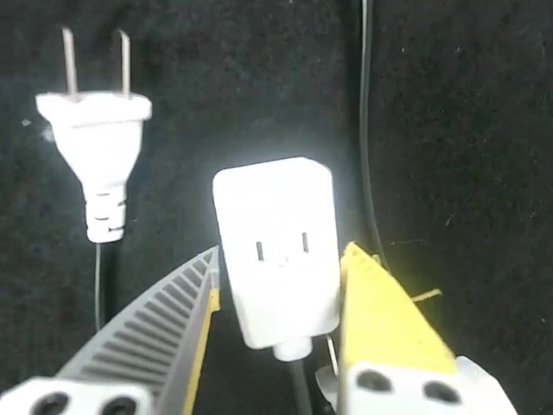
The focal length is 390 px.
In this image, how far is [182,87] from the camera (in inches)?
4.47

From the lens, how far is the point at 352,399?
71 millimetres

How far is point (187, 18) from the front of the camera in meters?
0.11

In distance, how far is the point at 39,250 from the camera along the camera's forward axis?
11.6 centimetres

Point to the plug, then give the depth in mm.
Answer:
(95, 129), 102 mm

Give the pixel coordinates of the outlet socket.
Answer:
(272,220)

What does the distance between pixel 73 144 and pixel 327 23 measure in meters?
0.08

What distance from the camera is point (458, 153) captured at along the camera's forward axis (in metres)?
0.13

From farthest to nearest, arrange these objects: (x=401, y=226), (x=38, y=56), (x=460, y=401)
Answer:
(x=401, y=226) > (x=38, y=56) > (x=460, y=401)

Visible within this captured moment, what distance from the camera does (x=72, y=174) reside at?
11.4cm

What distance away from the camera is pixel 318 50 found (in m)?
0.12

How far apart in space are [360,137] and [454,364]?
6.7cm

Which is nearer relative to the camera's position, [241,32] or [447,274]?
[241,32]

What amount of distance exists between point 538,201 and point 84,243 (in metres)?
0.15

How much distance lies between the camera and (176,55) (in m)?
0.11

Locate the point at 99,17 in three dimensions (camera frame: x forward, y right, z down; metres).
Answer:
(0.107, -0.045, -0.050)

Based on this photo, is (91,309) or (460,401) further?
(91,309)

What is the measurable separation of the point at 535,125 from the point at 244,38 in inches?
3.82

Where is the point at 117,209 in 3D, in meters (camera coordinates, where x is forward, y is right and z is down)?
(0.114, -0.043, 0.002)
